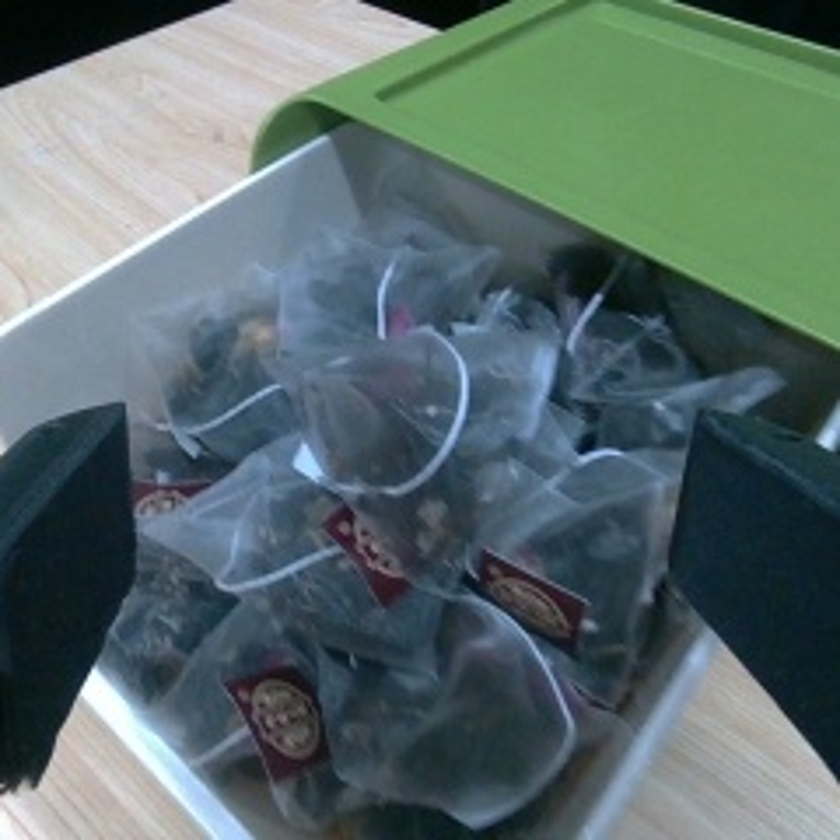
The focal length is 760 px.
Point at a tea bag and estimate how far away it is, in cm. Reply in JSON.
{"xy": [456, 740], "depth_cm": 13.1}
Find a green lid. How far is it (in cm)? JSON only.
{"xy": [796, 169], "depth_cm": 17.1}
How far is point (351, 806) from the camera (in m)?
0.137
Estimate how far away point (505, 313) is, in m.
0.176
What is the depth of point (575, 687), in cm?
12.8
